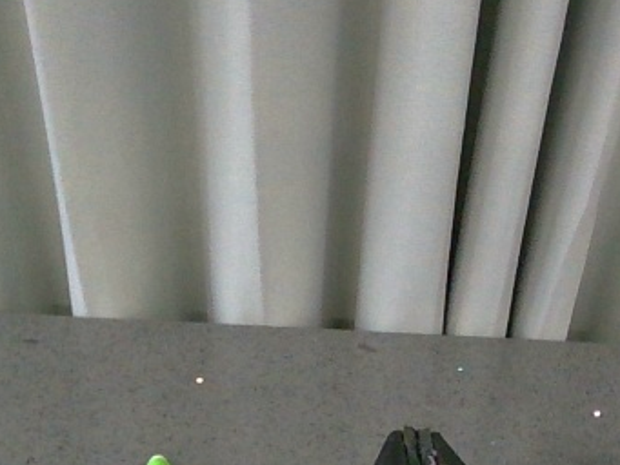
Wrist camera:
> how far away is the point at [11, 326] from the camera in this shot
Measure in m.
0.630 m
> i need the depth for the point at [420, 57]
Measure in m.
0.525 m
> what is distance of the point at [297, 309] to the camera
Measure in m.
0.644 m
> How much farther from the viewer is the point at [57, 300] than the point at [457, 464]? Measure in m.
0.602 m
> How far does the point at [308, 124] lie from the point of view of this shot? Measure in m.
0.565 m
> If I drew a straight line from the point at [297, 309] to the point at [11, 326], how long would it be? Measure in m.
0.247 m
